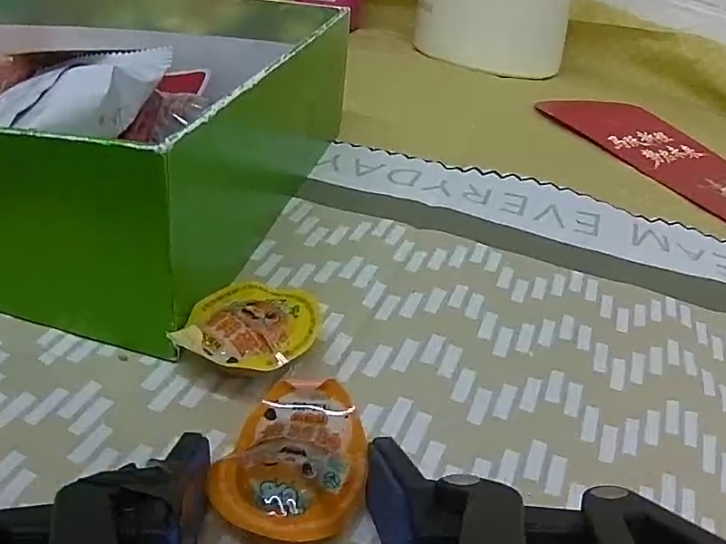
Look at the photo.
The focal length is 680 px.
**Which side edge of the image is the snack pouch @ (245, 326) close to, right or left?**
left

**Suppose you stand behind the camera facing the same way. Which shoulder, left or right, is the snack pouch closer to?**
left

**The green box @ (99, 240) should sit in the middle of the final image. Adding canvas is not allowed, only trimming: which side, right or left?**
right

